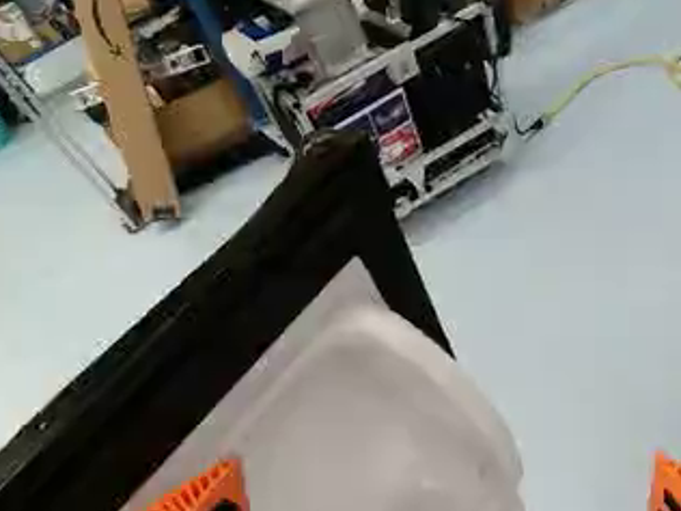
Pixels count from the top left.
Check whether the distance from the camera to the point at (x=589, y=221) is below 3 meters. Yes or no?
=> yes
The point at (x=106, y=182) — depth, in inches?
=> 92.6 inches
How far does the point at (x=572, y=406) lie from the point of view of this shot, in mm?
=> 949 millimeters
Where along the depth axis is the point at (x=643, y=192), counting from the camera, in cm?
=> 131.7 centimeters
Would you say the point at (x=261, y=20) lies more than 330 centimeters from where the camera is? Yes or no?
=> no
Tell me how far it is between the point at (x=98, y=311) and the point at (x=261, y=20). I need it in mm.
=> 1078 millimeters
